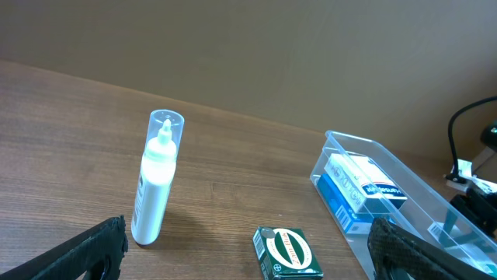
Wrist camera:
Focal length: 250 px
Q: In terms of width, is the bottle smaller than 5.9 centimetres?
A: yes
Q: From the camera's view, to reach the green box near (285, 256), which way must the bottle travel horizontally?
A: right
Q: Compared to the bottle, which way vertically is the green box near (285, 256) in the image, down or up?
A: down
